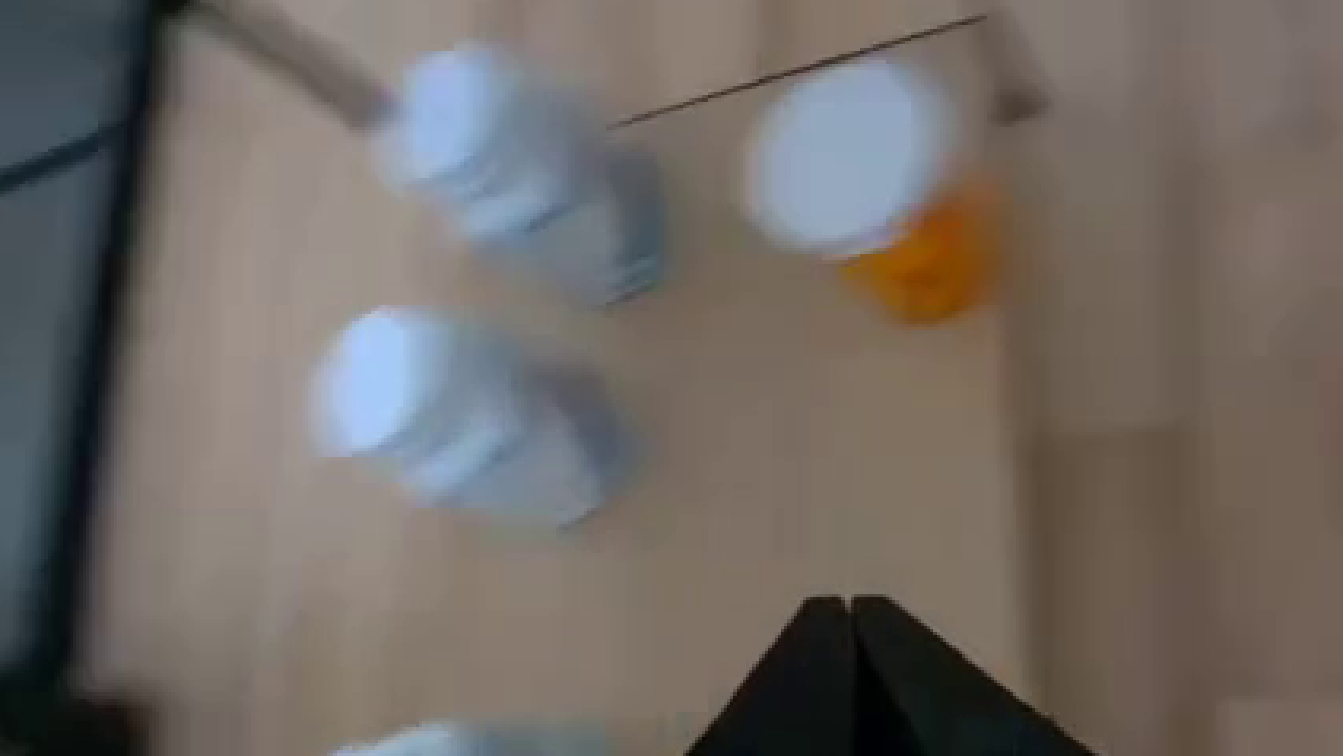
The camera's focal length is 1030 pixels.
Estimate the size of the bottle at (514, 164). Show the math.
Physical span ≈ 9.9 cm
Opposite edges: (405, 83), (660, 272)
Span in pixels = sqrt((660 - 405)^2 + (272 - 83)^2) = 317 px
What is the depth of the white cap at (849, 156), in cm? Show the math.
Physical span ≈ 4.6 cm
Opposite edges: (849, 65), (849, 255)
Span in pixels = 255 - 65 = 190 px
Depth = focal length * physical span / span in pixels = 1030 * 4.6 / 190 = 24.9 cm
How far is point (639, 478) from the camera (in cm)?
32.9
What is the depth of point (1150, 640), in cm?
29.3
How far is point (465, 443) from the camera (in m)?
0.257
